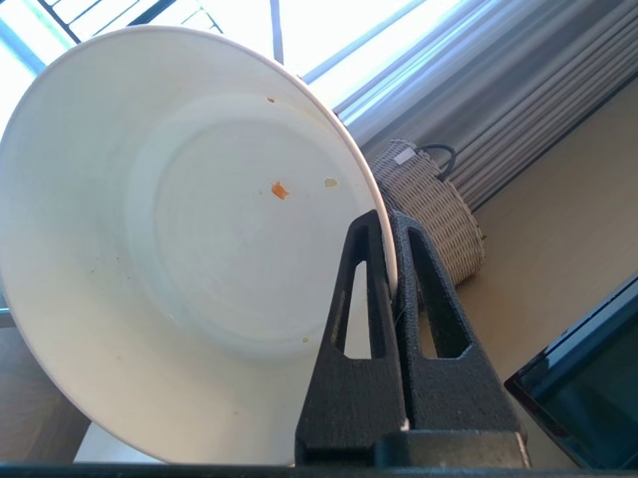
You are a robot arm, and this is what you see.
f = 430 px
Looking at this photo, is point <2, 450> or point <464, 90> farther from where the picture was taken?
Of point <2, 450> and point <464, 90>, the camera is farther from point <464, 90>.

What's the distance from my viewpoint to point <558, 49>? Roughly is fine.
The distance between the lens and point <558, 49> is 120 cm.

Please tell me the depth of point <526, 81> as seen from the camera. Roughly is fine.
From the lens, point <526, 81> is about 121 cm away.

